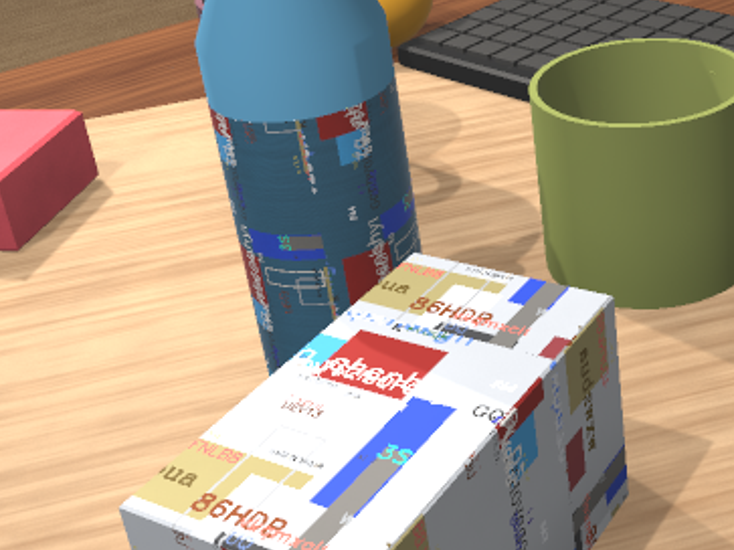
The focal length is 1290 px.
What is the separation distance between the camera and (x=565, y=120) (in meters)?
0.460

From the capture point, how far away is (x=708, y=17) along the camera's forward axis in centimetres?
68.7

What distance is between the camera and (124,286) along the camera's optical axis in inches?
22.15

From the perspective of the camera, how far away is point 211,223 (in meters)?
0.600

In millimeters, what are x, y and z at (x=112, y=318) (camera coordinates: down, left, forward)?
(17, 102, 541)

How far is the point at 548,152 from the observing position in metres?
0.477

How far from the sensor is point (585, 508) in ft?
1.223

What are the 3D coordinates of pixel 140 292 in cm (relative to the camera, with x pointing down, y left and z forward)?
(0.7, 9.3, 55.6)

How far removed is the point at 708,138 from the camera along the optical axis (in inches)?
17.73

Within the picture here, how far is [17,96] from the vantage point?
2.557 ft

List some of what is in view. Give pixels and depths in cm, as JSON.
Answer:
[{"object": "mug", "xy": [658, 178], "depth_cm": 45.5}, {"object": "bottle", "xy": [300, 100], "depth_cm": 39.3}]
